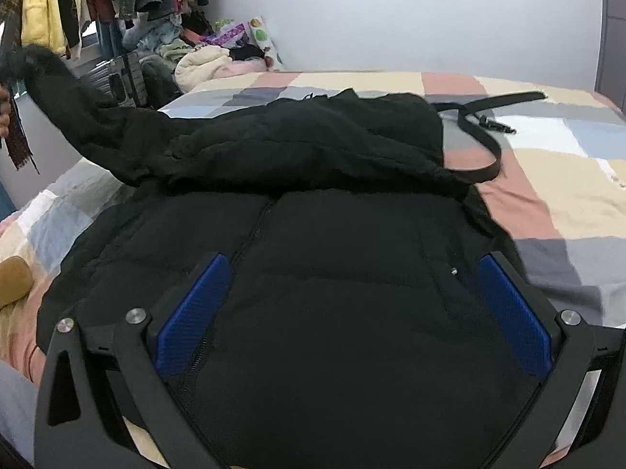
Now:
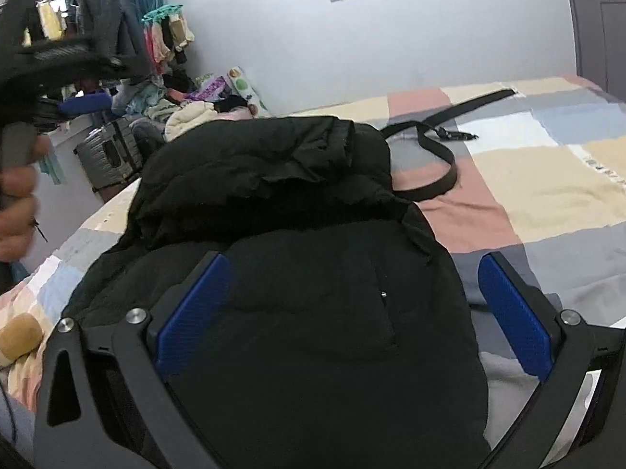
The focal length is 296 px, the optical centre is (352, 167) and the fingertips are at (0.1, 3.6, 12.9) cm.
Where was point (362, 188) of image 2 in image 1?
[421, 163]
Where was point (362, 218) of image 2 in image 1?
[419, 191]
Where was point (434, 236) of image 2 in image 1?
[493, 219]
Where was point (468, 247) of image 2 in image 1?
[519, 234]
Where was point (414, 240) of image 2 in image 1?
[478, 220]
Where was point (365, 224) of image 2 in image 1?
[422, 197]
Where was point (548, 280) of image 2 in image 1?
[587, 274]
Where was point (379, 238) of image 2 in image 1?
[441, 214]
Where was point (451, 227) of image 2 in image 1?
[502, 213]
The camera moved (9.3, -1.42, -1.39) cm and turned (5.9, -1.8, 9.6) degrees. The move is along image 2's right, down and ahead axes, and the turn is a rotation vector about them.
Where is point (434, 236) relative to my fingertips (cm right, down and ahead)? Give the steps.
In image 1: (493, 219)
Lens distortion: too large to triangulate
Depth by eye: about 31.9 cm
Right of the camera: about 9.2 cm
Down from the camera: about 7.8 cm
Offset = (right, down, depth) - fingertips = (9.2, 7.8, 31.9) - (0.1, 3.6, 12.9) = (9.1, 4.2, 19.0) cm
Between the fingers? no
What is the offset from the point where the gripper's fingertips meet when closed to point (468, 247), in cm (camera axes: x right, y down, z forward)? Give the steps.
In image 1: (519, 234)
Lens distortion: too large to triangulate
Depth by eye: about 32.0 cm
Right of the camera: about 13.6 cm
Down from the camera: about 9.4 cm
Offset = (right, down, depth) - fingertips = (13.6, 9.4, 32.0) - (0.1, 3.6, 12.9) = (13.5, 5.8, 19.1) cm
Between the fingers? no
